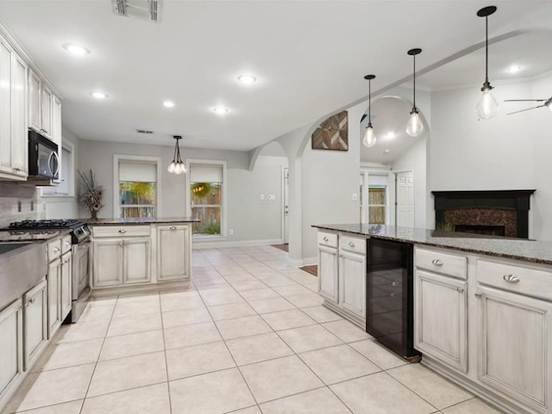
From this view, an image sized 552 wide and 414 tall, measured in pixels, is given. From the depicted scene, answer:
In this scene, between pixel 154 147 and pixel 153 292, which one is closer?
pixel 153 292

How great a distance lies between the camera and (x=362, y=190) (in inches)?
338

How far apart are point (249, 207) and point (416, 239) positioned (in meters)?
5.75

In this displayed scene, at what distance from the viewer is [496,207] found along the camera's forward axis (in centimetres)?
501

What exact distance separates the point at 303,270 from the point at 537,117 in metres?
4.37

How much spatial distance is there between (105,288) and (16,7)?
2966mm

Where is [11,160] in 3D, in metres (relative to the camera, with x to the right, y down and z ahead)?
(-2.03, -0.36, 2.36)

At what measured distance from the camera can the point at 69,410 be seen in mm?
1739

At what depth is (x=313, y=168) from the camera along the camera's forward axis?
5.50 meters

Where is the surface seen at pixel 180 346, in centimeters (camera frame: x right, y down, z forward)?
(-78, 115, 249)

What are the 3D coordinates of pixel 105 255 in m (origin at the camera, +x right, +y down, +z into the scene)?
(-2.09, 0.60, 3.75)

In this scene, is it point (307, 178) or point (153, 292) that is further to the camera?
point (307, 178)

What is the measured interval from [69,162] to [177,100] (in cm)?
300

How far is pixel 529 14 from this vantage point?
1952 mm

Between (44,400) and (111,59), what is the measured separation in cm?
257

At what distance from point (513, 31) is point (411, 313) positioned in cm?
213

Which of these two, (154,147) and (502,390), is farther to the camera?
(154,147)

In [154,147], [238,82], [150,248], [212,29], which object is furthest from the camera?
[154,147]

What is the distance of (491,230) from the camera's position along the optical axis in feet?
17.0

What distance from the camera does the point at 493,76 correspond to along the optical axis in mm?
4787

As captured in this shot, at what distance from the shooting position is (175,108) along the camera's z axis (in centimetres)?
410

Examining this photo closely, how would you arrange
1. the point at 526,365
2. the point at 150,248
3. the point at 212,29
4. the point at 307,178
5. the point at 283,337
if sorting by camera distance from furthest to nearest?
the point at 307,178
the point at 150,248
the point at 283,337
the point at 212,29
the point at 526,365

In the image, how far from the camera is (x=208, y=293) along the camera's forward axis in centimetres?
395
